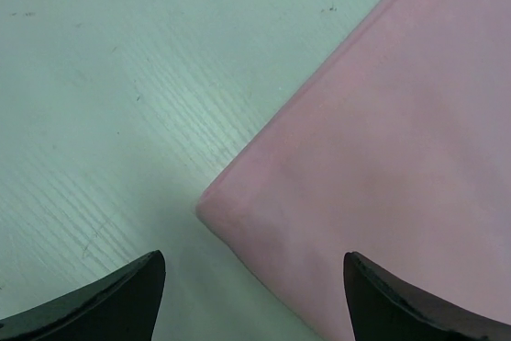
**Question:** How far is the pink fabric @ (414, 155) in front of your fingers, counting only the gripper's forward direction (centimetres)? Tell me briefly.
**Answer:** Estimated 6.7 cm.

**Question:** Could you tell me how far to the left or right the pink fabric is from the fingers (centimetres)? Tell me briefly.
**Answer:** That's 8.3 cm to the right.

